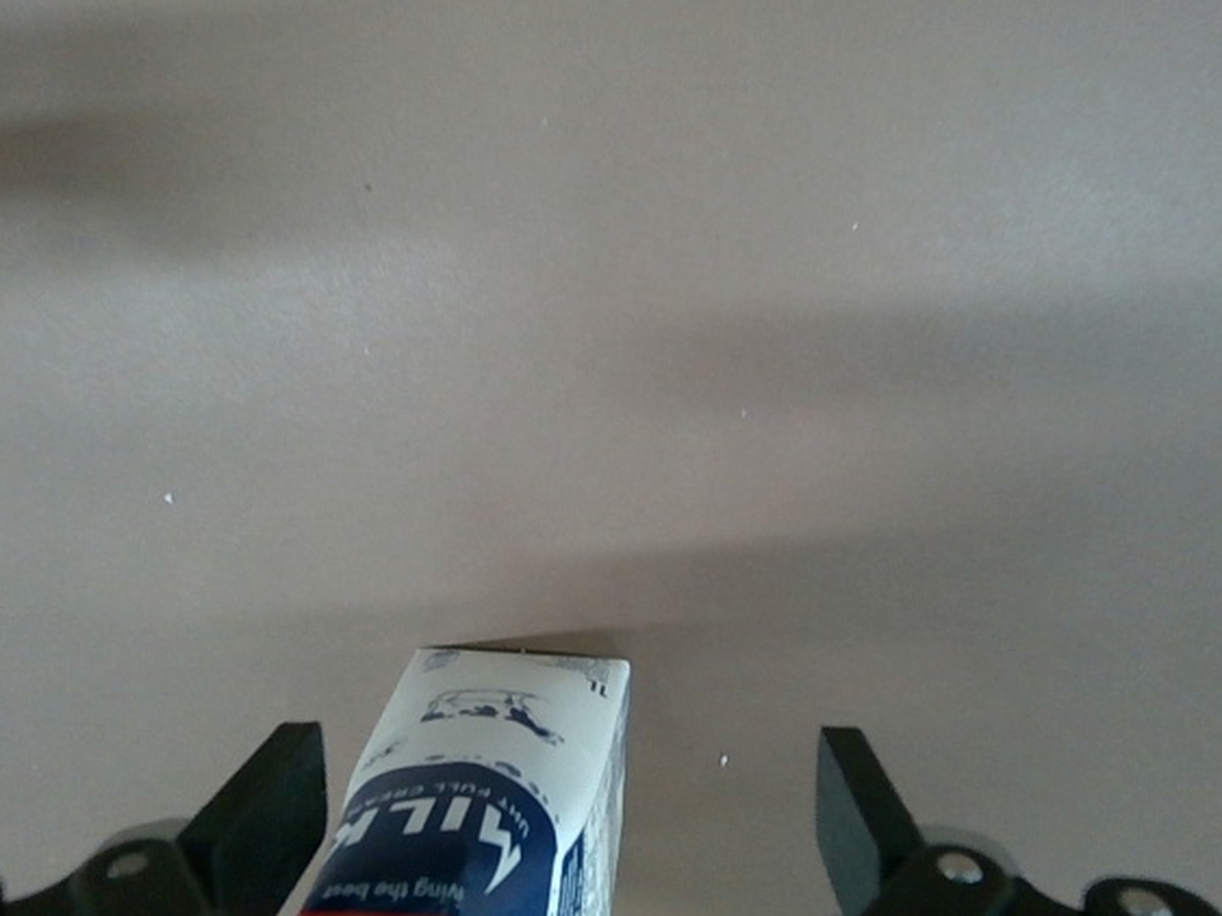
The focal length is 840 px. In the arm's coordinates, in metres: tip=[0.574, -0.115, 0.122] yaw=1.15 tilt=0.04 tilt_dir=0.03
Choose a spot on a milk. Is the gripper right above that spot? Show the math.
Milk: pixel (493, 799)
Spot straight below the gripper: (587, 589)
Gap right in the image ≈ -0.018 m
Gap up in the image ≈ -0.012 m
Image right, in the arm's axes = (cos(yaw), sin(yaw)) = (cos(1.15), sin(1.15)) = (0.408, 0.913)
Image up, in the arm's axes = (-sin(yaw), cos(yaw)) = (-0.913, 0.408)
Move = gap right × image right + gap up × image up = -0.018 × (0.408, 0.913) + (-0.012) × (-0.913, 0.408) = (0.004, -0.021) m
New position = tip + move = (0.574, -0.115) + (0.004, -0.021) = (0.578, -0.136) m
Distance to move = √(0.004² + (-0.021)²) = 0.021 m
Lined up (within 0.02 m)? 0.021 ≥ 0.02, so no
